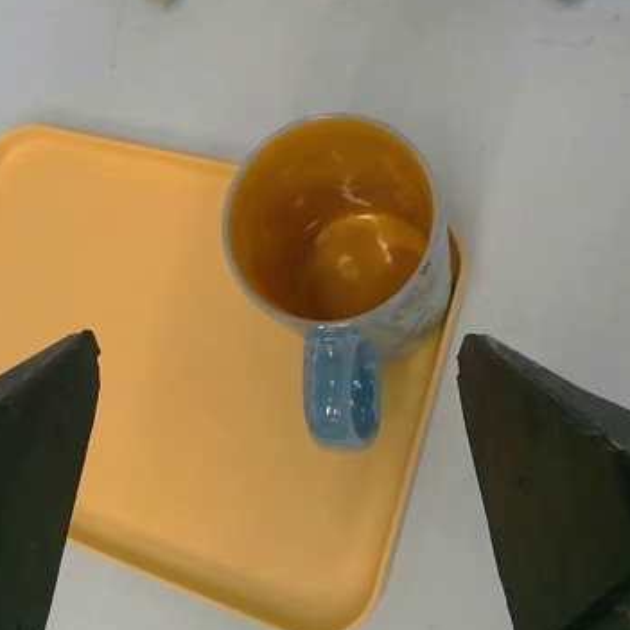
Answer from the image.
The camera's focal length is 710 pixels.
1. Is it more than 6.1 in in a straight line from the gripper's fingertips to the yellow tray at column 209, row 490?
Yes
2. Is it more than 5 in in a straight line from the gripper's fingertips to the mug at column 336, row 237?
Yes
